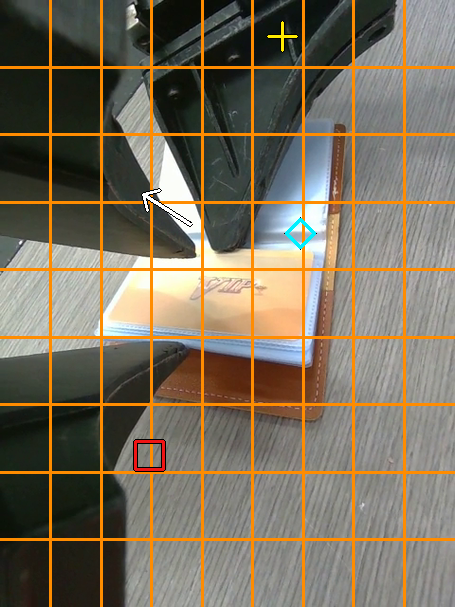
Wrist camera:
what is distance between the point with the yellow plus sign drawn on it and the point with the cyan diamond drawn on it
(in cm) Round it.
It's about 8 centimetres.

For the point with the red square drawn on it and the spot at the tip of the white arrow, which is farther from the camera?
That would be the point with the red square drawn on it.

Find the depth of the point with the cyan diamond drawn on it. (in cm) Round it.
Close to 18 centimetres.

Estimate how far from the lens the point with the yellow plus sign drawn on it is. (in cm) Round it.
The camera is 14 centimetres from the point with the yellow plus sign drawn on it.

